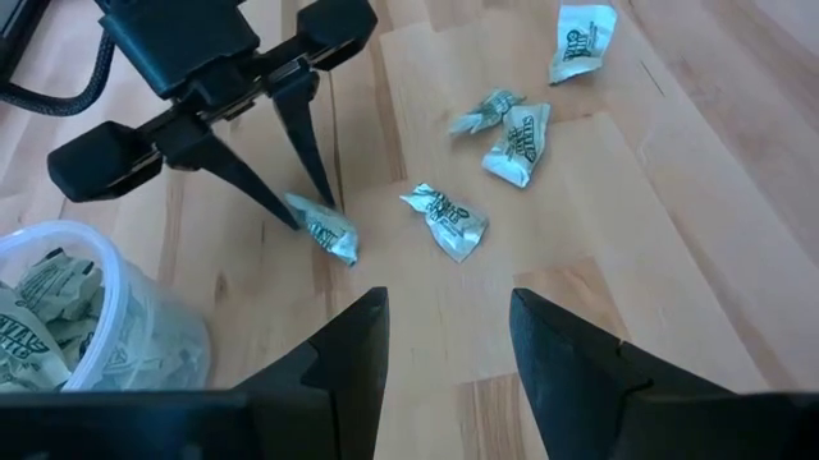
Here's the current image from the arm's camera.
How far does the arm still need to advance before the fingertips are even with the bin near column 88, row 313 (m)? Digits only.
0.065

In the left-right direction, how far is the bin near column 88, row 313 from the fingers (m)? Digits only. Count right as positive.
-0.157

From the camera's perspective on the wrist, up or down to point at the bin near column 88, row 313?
down

